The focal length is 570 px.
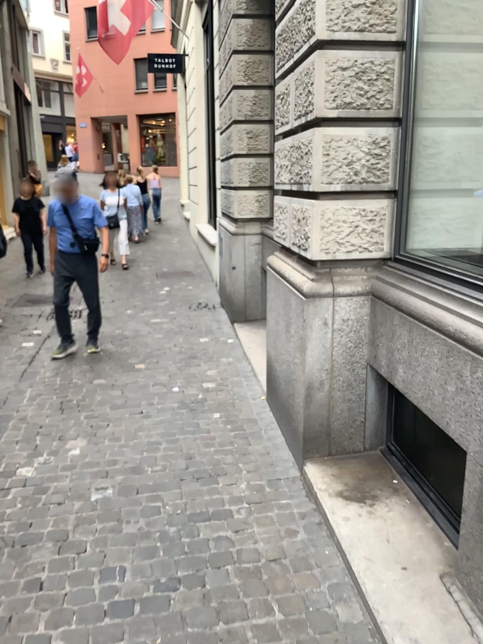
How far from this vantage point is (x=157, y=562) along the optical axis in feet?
7.36

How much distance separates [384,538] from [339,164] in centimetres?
159

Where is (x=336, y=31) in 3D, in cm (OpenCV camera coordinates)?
(42, -128, 251)

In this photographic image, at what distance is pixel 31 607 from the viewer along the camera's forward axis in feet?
6.56

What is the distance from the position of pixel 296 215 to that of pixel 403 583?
1.80 metres

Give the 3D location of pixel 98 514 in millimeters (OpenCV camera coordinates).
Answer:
(-642, 865, 2589)

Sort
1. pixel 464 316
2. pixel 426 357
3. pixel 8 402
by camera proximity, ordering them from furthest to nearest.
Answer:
1. pixel 8 402
2. pixel 426 357
3. pixel 464 316

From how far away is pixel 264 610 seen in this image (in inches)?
77.7

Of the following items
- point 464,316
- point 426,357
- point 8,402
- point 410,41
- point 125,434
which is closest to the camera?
point 464,316

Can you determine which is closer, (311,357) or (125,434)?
(311,357)

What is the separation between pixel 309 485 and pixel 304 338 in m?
0.70

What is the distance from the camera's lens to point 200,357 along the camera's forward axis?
4933 mm

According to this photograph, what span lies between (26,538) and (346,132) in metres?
2.23

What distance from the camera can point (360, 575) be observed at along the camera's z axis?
2.06 meters

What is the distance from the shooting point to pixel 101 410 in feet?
12.5

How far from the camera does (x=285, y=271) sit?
3.12m

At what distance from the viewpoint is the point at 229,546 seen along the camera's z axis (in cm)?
234

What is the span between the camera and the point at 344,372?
2.80 m

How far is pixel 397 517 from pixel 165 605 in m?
0.99

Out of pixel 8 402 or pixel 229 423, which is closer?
pixel 229 423

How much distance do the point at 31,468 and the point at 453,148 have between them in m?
2.67

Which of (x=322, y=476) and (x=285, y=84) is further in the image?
(x=285, y=84)

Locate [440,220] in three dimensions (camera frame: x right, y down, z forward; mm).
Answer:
(969, -493, 2795)
